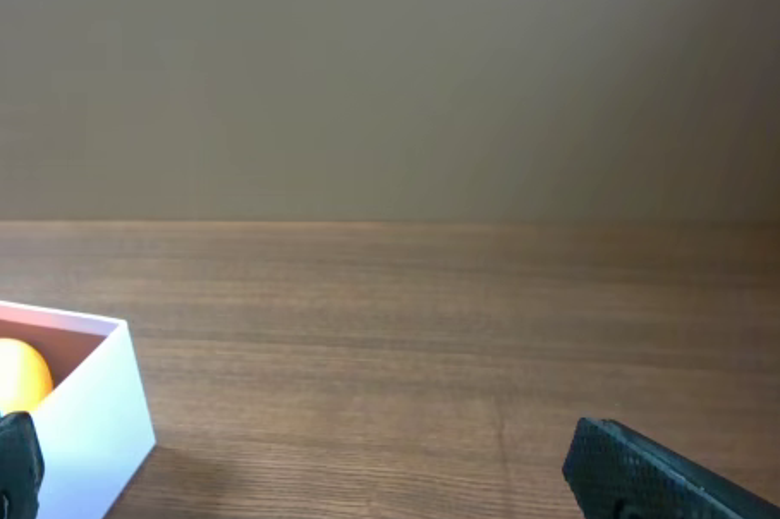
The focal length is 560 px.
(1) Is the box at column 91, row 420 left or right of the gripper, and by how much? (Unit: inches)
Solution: left by 4.6
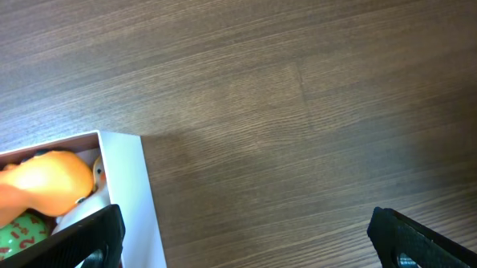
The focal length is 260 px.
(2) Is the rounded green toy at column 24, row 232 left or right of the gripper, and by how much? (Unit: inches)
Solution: left by 9.4
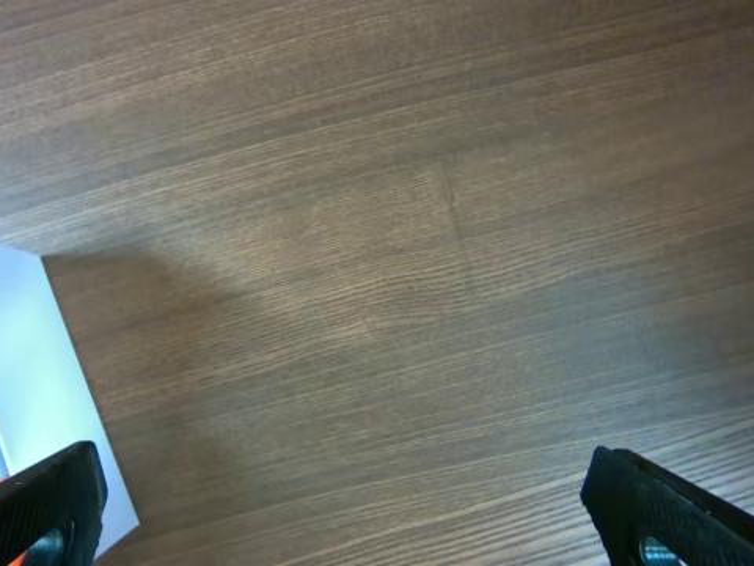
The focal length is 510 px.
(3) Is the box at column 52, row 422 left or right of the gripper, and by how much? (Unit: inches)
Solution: left by 6.7
